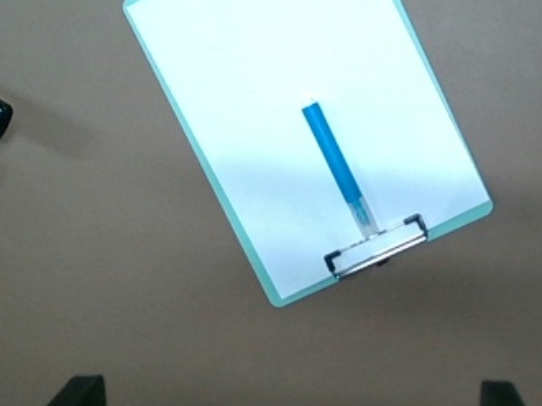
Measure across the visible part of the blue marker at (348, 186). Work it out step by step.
True span ≈ 12.9 cm
Edges: (308, 105), (372, 235)
Span in the image = √((372 − 308)² + (235 − 105)²) = 145 px
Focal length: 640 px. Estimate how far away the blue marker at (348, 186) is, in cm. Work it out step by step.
Distance from the camera = focal length × true span ÷ span in the image = 640 × 12.9 ÷ 145 = 56.9 cm
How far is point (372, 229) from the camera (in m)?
0.573
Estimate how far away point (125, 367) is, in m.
0.609
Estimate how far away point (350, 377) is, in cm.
59.7
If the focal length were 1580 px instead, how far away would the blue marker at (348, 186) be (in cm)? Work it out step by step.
Distance from the camera = focal length × true span ÷ span in the image = 1580 × 12.9 ÷ 145 = 140.6 cm
